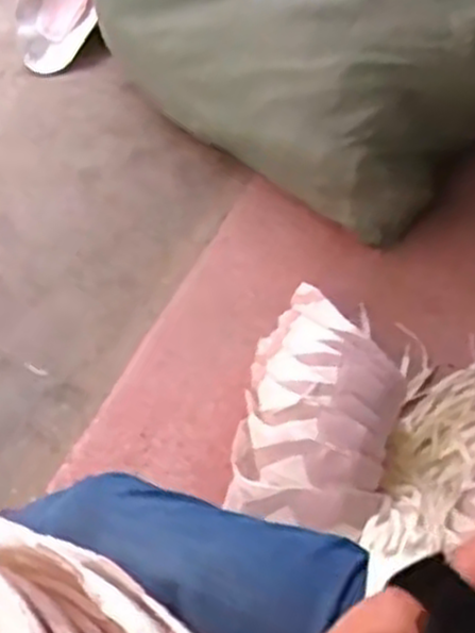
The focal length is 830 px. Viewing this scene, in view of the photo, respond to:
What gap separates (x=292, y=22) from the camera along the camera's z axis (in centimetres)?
117.2

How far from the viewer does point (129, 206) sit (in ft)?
4.566

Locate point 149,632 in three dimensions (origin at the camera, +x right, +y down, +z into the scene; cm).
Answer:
(-4.8, 16.9, 45.8)

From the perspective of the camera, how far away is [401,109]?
3.697 feet

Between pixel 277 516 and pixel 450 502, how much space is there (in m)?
0.212

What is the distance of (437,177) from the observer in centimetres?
126.0

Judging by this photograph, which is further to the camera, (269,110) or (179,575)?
(269,110)

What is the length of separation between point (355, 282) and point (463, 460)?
30.4 cm

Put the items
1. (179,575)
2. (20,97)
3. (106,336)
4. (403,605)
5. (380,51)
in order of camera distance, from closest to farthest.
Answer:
1. (403,605)
2. (179,575)
3. (380,51)
4. (106,336)
5. (20,97)

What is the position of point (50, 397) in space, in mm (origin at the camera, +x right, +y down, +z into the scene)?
(-252, 108, 1111)

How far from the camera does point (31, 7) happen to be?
1.593 meters

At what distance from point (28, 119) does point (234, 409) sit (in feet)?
2.389

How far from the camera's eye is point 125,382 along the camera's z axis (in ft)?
3.694

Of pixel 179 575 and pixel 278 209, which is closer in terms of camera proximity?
pixel 179 575

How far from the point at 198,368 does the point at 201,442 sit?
109 mm

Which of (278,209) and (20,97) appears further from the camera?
(20,97)

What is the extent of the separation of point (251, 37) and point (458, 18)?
0.975 ft

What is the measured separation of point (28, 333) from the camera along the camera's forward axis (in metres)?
1.223

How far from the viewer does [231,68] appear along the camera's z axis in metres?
1.143

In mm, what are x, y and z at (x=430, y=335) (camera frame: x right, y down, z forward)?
(275, 26, 1205)

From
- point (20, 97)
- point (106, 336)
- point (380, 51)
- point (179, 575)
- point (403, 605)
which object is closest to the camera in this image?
point (403, 605)

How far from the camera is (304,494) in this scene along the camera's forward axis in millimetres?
877

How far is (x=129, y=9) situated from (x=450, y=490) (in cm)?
90.9
